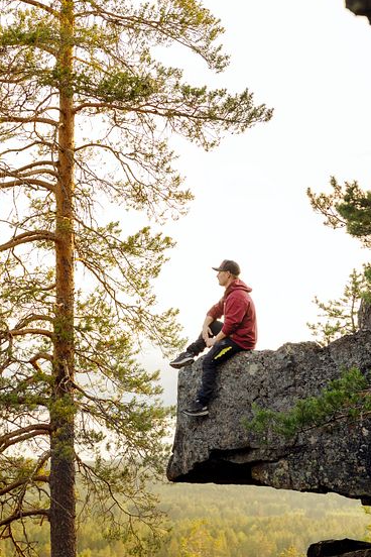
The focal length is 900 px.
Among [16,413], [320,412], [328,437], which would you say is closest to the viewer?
[320,412]

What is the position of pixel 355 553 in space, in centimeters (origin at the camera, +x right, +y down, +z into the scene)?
(183, 298, 991)

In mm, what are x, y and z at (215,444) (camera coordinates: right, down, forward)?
(339, 1918, 10454)

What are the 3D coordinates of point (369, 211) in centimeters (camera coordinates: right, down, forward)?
(167, -61, 828)

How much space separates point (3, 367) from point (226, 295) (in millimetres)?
3221

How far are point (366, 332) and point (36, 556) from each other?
28.1 feet

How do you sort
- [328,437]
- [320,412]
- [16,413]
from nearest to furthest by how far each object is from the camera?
[320,412] < [328,437] < [16,413]

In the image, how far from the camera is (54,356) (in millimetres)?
12930

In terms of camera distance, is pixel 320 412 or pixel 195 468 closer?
pixel 320 412

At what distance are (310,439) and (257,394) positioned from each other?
853mm

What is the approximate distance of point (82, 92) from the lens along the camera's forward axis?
12.9 m

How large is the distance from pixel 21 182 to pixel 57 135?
37.6 inches

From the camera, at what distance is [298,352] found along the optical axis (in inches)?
396

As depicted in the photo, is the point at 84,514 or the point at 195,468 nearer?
the point at 195,468

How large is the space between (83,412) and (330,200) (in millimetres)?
5531

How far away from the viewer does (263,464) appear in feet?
33.3

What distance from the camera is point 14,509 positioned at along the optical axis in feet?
44.4

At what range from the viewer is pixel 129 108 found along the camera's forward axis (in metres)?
13.3

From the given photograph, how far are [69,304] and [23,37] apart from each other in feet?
12.6

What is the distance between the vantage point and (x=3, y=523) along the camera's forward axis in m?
13.6

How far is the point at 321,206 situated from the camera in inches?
346

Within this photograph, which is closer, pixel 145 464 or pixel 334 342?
pixel 334 342

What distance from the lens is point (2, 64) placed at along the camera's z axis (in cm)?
1288
